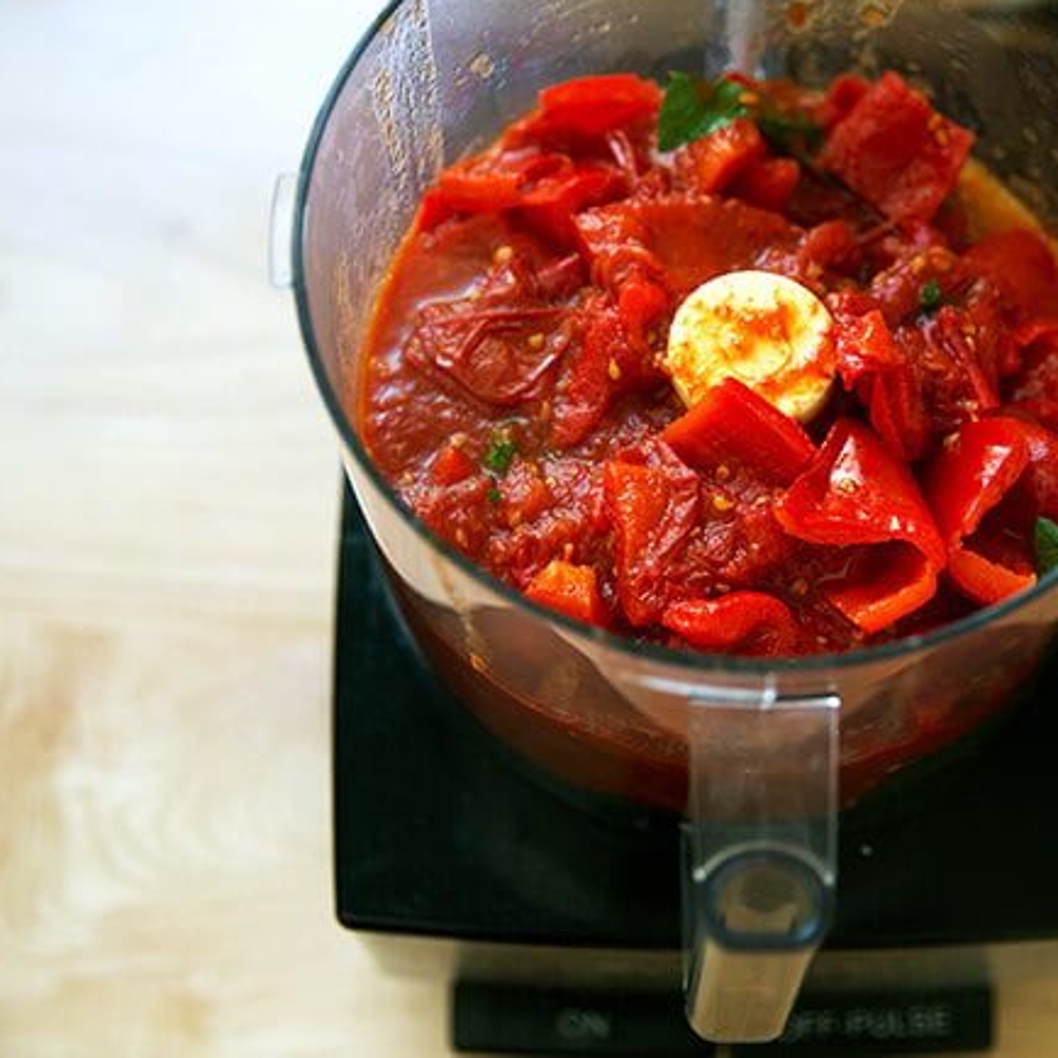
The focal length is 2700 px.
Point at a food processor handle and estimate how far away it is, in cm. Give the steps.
Position in the image: (756, 859)
Endpoints: (739, 1042), (773, 700)
Size in pixels = √((773 − 739)² + (1042 − 700)²) = 344 px
Actual size ≈ 7.5 cm
Distance from the camera = focal length × actual size ÷ size in pixels = 2700 × 7.5 ÷ 344 = 58.9 cm
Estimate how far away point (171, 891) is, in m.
0.761
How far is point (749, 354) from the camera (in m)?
0.673
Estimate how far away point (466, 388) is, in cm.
68.5
